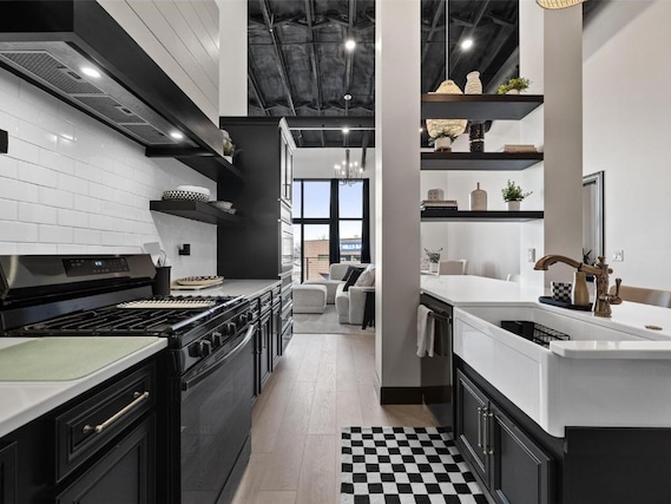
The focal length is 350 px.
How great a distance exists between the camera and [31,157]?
4.59 feet

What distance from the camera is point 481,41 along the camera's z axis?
203 inches

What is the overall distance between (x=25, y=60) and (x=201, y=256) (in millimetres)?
2192

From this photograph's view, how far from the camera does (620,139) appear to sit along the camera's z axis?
12.4 feet

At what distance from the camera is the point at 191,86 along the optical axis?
1.98 m

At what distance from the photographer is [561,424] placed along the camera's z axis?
1.07 m

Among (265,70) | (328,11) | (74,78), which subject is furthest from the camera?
(265,70)

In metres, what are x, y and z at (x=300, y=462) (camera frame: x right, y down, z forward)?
(-0.20, 1.20, 2.00)

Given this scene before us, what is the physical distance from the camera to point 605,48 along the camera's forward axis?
158 inches

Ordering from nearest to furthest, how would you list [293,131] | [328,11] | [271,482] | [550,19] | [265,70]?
[271,482]
[550,19]
[328,11]
[265,70]
[293,131]

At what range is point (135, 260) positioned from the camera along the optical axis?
1992 mm

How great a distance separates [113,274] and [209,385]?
2.87 feet

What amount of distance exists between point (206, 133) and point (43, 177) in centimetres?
89

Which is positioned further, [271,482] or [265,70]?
[265,70]

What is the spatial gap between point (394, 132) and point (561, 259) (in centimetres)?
156

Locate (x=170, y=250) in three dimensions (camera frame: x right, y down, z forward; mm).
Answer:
(-1248, -10, 2639)

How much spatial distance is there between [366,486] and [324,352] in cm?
243

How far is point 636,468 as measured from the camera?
42.9 inches

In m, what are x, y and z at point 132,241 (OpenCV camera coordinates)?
(-1.24, -0.07, 2.13)

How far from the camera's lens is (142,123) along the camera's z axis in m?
1.84

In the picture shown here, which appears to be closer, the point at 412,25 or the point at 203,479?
the point at 203,479

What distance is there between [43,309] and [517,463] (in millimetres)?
1903

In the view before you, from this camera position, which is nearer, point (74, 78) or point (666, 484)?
point (666, 484)
